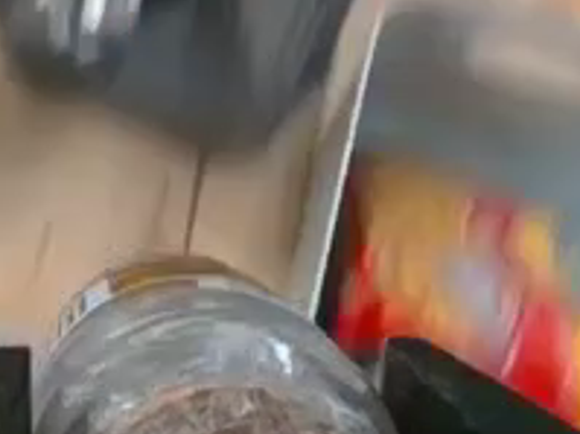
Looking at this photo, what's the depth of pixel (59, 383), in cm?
10.0 centimetres.

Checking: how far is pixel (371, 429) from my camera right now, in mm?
96 millimetres.

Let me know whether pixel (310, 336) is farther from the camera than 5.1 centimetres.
Yes.

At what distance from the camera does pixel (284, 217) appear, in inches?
15.4 inches.

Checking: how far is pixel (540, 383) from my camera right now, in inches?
11.2 inches.

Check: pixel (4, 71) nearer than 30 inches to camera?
Yes.

